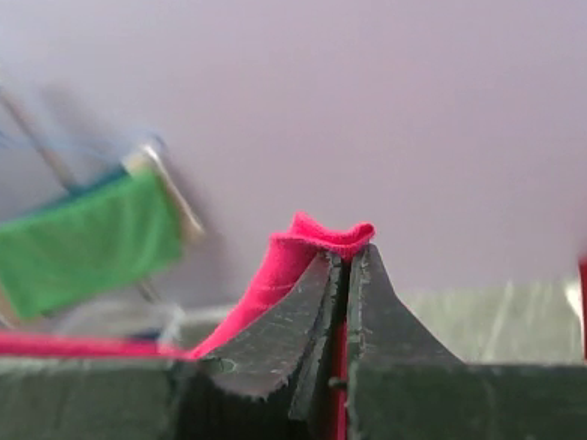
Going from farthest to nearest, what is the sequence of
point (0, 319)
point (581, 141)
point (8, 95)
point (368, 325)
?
point (0, 319)
point (8, 95)
point (581, 141)
point (368, 325)

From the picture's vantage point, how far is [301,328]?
9.2 centimetres

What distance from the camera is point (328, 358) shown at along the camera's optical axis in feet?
0.262

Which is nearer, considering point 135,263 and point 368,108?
point 368,108

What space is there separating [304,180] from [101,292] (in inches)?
15.28

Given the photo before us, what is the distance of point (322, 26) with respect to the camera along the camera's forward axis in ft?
2.508

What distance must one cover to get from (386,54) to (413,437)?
0.777m

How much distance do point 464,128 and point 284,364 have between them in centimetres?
77.5

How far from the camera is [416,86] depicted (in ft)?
2.560

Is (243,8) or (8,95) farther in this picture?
(8,95)

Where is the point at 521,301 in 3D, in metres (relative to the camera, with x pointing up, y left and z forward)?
(-0.122, -0.341, 0.857)

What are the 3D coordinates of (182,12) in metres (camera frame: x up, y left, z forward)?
(0.281, 0.150, 0.808)

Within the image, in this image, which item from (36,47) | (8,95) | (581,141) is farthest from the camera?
(8,95)

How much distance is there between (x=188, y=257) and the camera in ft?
3.651

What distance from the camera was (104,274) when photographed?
3.298 feet

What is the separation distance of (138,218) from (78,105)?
199 mm

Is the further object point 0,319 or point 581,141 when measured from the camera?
point 0,319

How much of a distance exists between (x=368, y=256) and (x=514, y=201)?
78.4 centimetres

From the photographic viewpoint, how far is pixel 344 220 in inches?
37.81

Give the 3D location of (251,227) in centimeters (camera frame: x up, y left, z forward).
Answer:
(-1.2, 6.9, 102.5)

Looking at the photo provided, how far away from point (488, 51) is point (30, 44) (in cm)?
66.5

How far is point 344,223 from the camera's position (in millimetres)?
965

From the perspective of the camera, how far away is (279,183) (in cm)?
95.2
